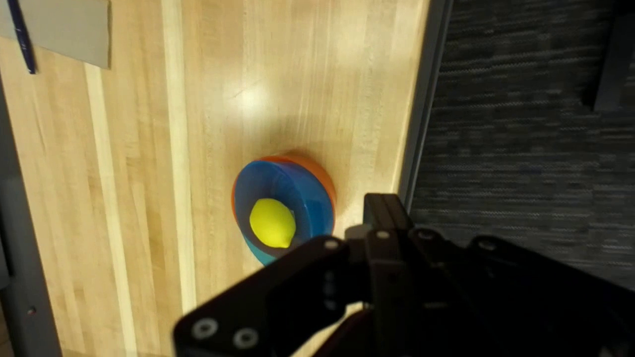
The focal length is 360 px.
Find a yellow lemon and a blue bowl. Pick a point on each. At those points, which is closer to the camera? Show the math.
Yellow lemon: at (272, 222), depth ~ 38.1 cm
Blue bowl: at (307, 198), depth ~ 33.1 cm
Depths: 33.1 < 38.1
Closer: blue bowl
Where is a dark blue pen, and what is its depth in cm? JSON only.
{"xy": [22, 40], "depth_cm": 49.0}
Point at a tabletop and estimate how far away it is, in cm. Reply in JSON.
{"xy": [323, 89], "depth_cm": 37.5}
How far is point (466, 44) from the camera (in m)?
1.212
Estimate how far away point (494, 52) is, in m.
1.193
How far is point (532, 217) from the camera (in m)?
1.321
